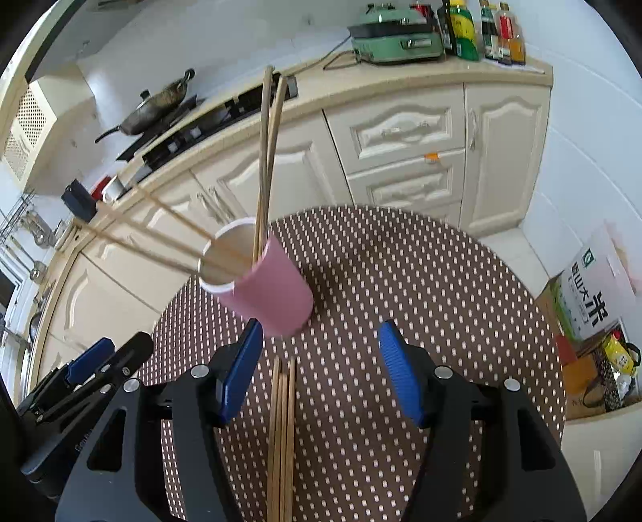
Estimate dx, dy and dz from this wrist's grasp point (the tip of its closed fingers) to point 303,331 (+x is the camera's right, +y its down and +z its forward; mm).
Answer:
(-20, 41, 135)

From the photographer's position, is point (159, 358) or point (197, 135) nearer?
point (159, 358)

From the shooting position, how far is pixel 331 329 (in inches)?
10.05

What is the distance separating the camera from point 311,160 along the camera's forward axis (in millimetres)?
641

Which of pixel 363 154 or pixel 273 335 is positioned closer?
pixel 273 335

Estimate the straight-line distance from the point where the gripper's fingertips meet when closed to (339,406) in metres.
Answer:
0.127

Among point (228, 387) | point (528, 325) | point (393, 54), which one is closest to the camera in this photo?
point (228, 387)

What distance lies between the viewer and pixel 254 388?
24.1 cm

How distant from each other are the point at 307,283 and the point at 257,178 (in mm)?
484

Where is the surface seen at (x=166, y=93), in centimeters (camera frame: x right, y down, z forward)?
(-52.7, -57.4, 57.5)

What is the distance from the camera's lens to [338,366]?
23.1cm

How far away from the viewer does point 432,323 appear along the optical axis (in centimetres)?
22.2

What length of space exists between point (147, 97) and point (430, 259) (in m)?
1.063

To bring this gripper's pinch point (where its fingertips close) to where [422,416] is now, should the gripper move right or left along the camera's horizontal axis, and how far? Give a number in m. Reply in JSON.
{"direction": "right", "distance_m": 0.029}

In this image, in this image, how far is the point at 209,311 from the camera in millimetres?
327

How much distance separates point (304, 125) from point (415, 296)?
51.0 cm

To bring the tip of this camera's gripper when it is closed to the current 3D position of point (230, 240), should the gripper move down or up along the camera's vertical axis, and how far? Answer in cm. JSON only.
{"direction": "up", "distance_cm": 5.8}

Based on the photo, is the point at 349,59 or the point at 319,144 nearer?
the point at 319,144

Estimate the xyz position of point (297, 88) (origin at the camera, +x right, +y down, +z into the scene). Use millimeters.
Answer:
(-72, -532, 625)

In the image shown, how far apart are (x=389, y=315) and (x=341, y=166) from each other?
53.3 cm

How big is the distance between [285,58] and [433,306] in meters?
1.121

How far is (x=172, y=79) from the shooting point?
2.481ft

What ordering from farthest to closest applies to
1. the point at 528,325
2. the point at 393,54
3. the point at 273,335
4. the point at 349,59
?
the point at 349,59 > the point at 393,54 > the point at 273,335 > the point at 528,325

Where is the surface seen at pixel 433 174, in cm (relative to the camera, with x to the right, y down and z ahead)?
(36.5, -28.0, 70.2)

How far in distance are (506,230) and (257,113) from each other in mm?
1194

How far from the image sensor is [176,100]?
2.094 ft

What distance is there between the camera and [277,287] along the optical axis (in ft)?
0.714
